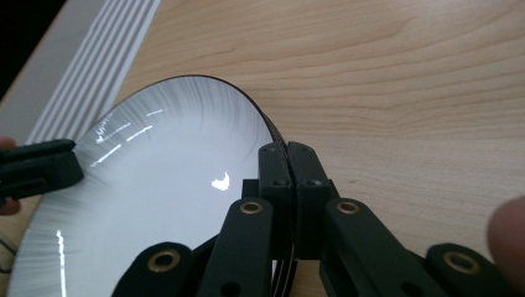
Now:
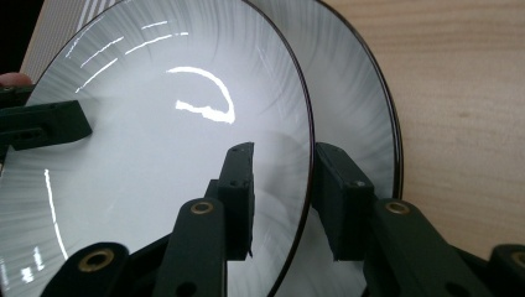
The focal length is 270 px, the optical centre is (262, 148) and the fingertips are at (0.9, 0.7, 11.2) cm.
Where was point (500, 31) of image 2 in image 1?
[371, 124]
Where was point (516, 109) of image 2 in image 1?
[383, 178]
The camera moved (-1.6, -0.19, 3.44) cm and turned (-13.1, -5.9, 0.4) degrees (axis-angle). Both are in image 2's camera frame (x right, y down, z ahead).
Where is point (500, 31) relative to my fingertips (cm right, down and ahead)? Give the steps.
In image 1: (371, 124)
Lens distortion: small
Without the rotation = (371, 124) rotated by (13.1, 5.9, -0.4) degrees = (411, 55)
Shift in x = 411 − 500 = -89 px
Pixels from centre = 411 − 262 = 149 px
Depth = (focal length × move right − pixels from centre × move ahead) ÷ shift = (270 × (-1.6) − 149 × 3.44) ÷ (-89) = (-432 − 512.56) ÷ (-89) = -944.56 ÷ (-89) = 10.6 cm
Right of the camera = (x − centre x) × depth ÷ focal length = (500 − 262) × 10.6 ÷ 270 = 9.3 cm
Down from the camera = (y − centre y) × depth ÷ focal length = (31 − 148) × 10.6 ÷ 270 = -4.6 cm
From the fingertips = (right, down, depth) − fingertips = (9.3, -4.6, 10.6) − (0.9, 0.7, 11.2) = (8.4, -5.3, -0.6) cm
Between the fingers? no
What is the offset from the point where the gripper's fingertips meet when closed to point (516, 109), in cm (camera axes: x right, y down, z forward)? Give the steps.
In image 1: (383, 178)
Lens distortion: small
Without the rotation = (383, 178) rotated by (13.1, 5.9, -0.4) degrees = (418, 115)
Shift in x = 418 − 516 = -98 px
Pixels from centre = 418 − 262 = 156 px
Depth = (focal length × move right − pixels from centre × move ahead) ÷ shift = (270 × (-1.6) − 156 × 3.44) ÷ (-98) = (-432 − 536.64) ÷ (-98) = -968.64 ÷ (-98) = 9.9 cm
Right of the camera = (x − centre x) × depth ÷ focal length = (516 − 262) × 9.9 ÷ 270 = 9.3 cm
Down from the camera = (y − centre y) × depth ÷ focal length = (109 − 148) × 9.9 ÷ 270 = -1.4 cm
From the fingertips = (right, down, depth) − fingertips = (9.3, -1.4, 9.9) − (0.9, 0.7, 11.2) = (8.4, -2.1, -1.3) cm
Between the fingers? no
